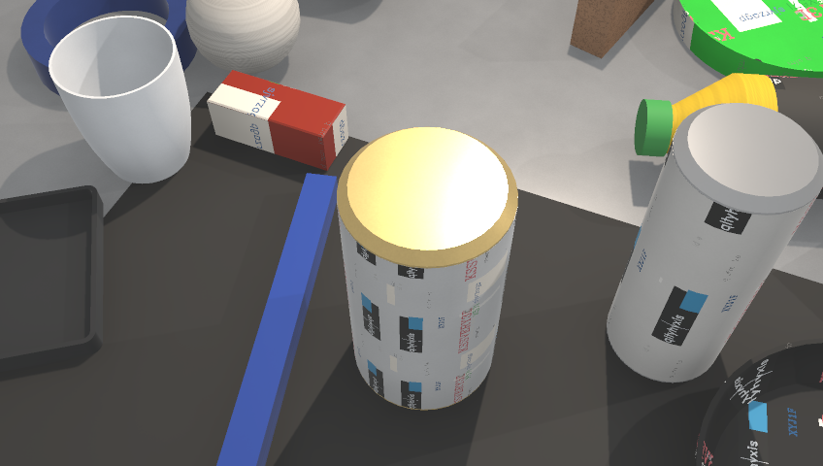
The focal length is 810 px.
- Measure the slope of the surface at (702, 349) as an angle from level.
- 90 deg
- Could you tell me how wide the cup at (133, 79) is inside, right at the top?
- 60 millimetres
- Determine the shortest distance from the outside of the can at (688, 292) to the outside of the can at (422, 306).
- 55 millimetres
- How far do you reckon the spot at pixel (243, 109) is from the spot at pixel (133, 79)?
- 67 millimetres
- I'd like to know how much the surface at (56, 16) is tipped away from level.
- 90 deg
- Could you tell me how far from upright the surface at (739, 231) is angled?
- 0 deg
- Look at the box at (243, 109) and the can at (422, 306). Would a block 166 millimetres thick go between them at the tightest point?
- no
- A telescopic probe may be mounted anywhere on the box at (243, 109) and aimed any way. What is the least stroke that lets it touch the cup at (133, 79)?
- 10 millimetres
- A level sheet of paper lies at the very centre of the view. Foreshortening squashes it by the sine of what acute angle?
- 53 deg
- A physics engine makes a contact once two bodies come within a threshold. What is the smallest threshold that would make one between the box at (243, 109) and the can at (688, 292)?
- 172 millimetres
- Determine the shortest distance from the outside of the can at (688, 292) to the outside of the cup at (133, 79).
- 238 millimetres
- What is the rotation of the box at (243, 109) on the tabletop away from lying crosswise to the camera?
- 23 deg
